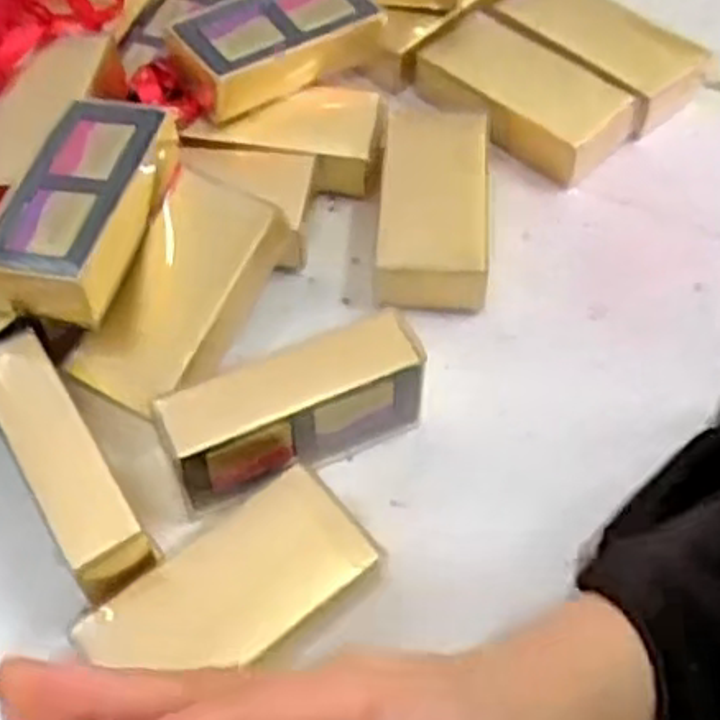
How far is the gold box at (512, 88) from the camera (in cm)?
55.2
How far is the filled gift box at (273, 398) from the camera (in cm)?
42.6
